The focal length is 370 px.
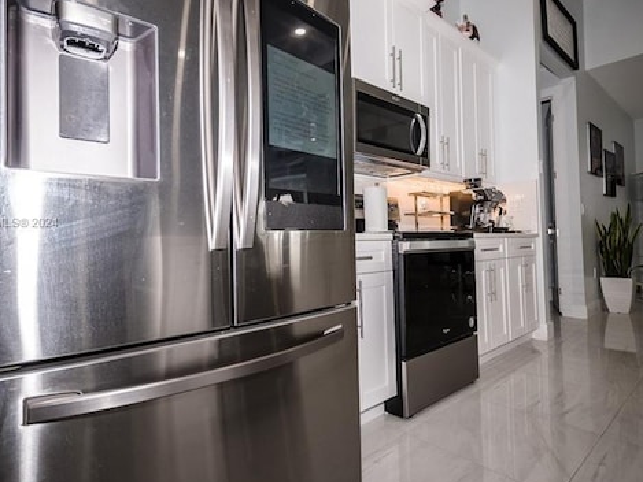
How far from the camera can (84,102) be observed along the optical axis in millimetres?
713

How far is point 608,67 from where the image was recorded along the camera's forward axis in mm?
4447

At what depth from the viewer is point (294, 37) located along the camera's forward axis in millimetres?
1010

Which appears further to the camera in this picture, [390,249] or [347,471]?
[390,249]

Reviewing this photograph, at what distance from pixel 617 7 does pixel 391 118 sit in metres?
4.20

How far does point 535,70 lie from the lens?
334cm

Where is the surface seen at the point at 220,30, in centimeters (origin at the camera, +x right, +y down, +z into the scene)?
(-23, -48, 81)

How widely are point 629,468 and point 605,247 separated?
3.72m

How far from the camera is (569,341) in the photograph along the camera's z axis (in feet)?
10.6

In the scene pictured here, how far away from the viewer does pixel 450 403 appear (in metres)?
2.08

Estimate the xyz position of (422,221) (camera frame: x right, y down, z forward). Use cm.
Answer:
(84, -17, 307)

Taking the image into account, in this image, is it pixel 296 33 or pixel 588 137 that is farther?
pixel 588 137

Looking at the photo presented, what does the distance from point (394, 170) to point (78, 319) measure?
2.21 metres

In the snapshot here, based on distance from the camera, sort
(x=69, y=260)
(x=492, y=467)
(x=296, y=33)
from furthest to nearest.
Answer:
1. (x=492, y=467)
2. (x=296, y=33)
3. (x=69, y=260)

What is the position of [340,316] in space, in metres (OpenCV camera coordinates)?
(0.06, 0.23, 1.13)

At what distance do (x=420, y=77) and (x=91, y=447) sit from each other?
2.72 meters

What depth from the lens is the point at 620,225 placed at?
447 cm

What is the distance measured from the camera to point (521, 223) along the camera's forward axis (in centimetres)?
342

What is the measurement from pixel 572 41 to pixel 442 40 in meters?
2.37

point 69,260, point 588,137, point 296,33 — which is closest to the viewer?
point 69,260

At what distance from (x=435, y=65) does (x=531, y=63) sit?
4.11 feet

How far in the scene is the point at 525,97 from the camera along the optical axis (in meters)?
3.39

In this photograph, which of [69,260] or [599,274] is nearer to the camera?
[69,260]
